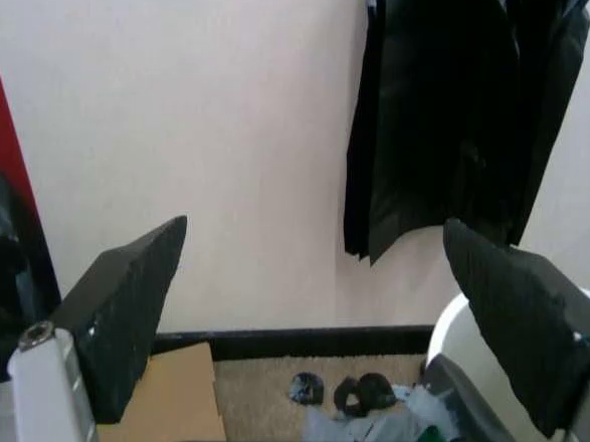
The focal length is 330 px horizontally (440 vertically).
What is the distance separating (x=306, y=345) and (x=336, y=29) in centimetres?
41.0

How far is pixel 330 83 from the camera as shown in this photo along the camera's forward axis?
1.505 feet

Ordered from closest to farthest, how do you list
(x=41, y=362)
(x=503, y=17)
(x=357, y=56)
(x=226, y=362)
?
1. (x=41, y=362)
2. (x=503, y=17)
3. (x=357, y=56)
4. (x=226, y=362)

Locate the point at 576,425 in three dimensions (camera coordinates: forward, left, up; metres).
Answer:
(0.075, -0.064, -0.035)

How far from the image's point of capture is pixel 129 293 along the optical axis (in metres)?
0.084

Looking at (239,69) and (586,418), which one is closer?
(586,418)

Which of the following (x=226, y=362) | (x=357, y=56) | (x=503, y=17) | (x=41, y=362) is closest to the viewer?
(x=41, y=362)

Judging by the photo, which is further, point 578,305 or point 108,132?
point 108,132

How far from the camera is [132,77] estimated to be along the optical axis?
43.0 centimetres

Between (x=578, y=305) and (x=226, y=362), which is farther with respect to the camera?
(x=226, y=362)

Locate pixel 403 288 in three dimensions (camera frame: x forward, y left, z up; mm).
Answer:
(602, -201, -94)

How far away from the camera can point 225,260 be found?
0.541 m

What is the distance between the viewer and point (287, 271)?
0.562m

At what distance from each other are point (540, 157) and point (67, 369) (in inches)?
21.97

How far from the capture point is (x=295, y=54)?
17.34 inches

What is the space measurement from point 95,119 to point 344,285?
1.428 feet

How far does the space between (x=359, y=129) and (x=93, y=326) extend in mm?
392

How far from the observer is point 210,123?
18.16 inches

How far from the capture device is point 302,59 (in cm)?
44.4

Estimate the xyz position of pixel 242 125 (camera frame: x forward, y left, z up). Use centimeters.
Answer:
(46.7, 7.4, 10.3)

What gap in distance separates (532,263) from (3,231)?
74.8cm

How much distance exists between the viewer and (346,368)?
618mm

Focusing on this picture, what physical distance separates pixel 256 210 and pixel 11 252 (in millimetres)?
452
